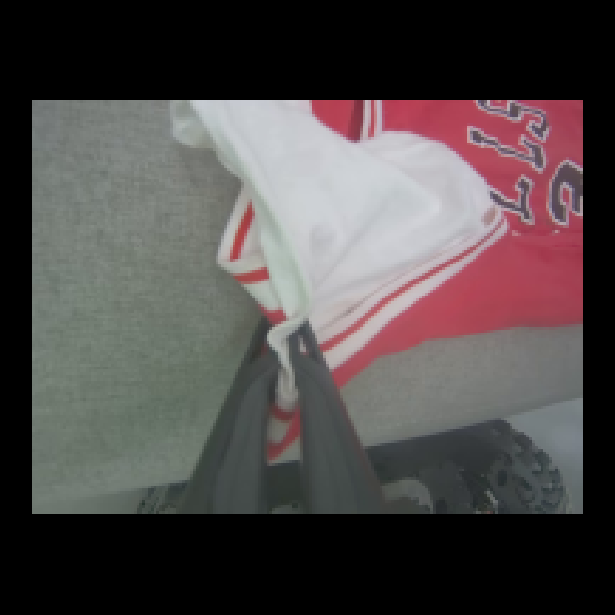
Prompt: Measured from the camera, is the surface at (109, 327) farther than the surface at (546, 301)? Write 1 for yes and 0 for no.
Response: 0

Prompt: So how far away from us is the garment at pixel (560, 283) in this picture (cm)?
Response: 18.7 cm.

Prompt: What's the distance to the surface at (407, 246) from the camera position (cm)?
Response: 12.0 cm.

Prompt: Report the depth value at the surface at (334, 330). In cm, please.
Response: 12.0 cm.

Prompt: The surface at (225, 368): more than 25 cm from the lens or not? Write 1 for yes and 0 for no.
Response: 0

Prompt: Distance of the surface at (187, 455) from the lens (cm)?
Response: 11.7 cm.

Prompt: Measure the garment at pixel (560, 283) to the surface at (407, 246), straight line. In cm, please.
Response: 14.1 cm.

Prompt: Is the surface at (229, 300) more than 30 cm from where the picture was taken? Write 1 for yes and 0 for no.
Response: 0

